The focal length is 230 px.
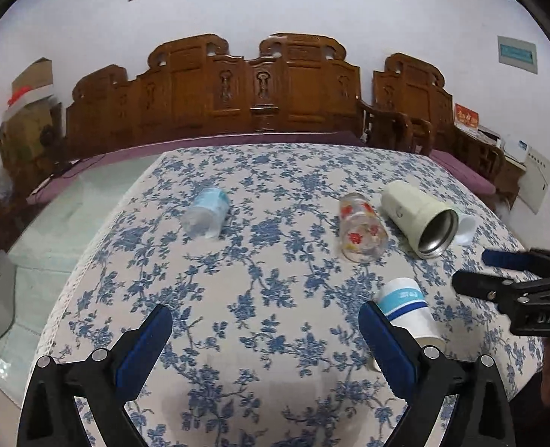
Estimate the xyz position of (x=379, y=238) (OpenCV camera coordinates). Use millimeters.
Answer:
(151, 20, 310)

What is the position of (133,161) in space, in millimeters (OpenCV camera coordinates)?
(-473, -218, 657)

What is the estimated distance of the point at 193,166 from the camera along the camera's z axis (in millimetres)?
571

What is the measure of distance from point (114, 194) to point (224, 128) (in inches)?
36.88

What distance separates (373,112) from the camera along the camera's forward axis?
3.392ft

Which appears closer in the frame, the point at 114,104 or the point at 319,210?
the point at 319,210

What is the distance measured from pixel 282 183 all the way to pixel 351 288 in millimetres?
286

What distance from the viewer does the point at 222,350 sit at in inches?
7.87

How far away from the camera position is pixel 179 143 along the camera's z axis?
1.163 metres

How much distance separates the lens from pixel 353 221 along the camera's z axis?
29.1 cm

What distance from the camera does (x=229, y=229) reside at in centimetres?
35.9

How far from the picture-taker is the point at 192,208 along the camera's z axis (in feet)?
1.036

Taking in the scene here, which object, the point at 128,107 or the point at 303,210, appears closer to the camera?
the point at 303,210

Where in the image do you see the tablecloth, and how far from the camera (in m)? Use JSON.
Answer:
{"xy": [266, 269], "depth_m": 0.292}

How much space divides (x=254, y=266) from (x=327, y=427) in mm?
211

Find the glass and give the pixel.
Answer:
(361, 228)

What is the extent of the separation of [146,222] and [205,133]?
1.063 meters

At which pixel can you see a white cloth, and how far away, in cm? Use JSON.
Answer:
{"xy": [266, 353], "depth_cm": 20.0}

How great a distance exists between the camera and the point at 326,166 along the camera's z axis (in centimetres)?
57.7

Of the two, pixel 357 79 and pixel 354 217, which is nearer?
pixel 354 217
